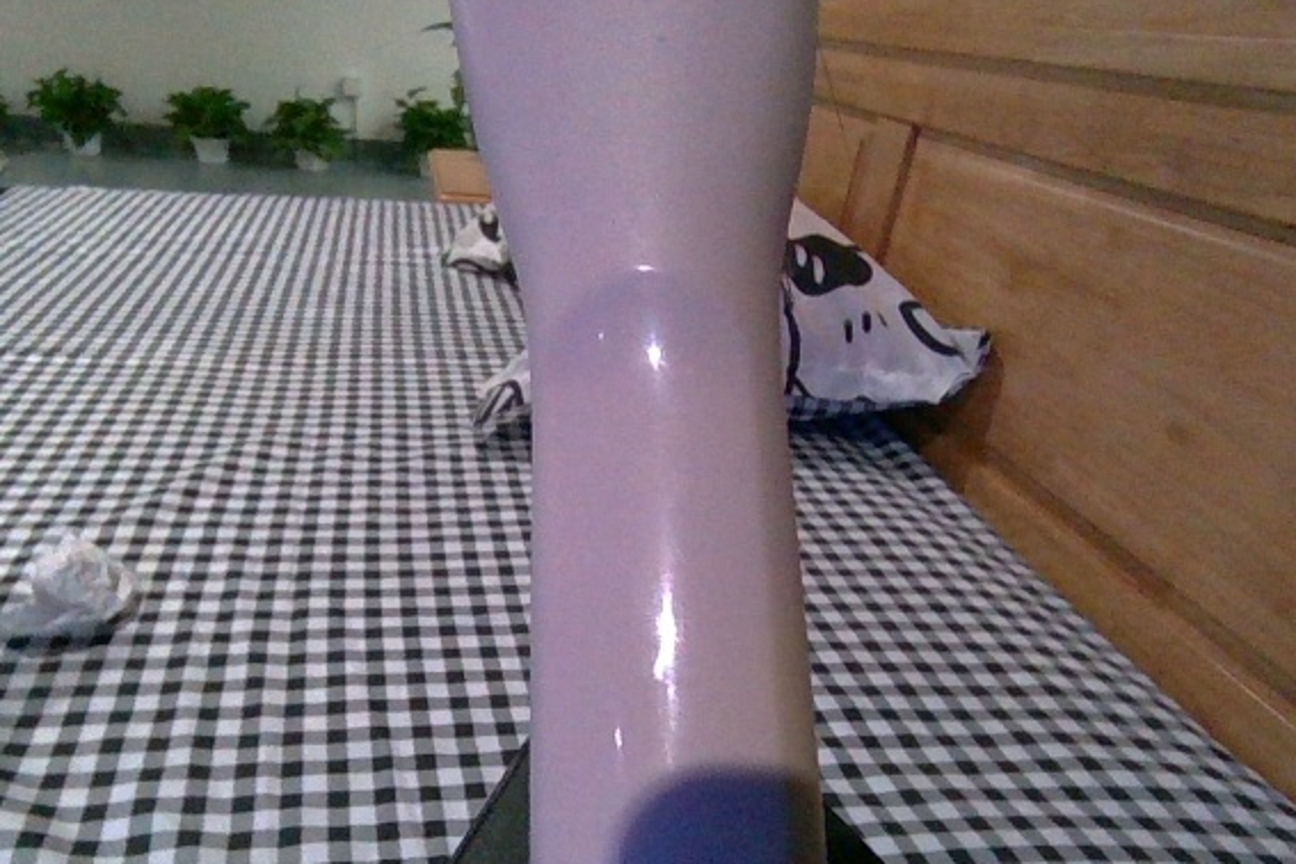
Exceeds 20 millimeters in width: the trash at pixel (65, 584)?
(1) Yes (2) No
1
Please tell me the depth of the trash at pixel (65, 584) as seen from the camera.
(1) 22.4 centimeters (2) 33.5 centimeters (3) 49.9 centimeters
3
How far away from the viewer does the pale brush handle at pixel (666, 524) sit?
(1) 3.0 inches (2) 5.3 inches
1
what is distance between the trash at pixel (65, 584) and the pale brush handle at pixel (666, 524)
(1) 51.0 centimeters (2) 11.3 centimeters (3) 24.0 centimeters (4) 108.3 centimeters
1
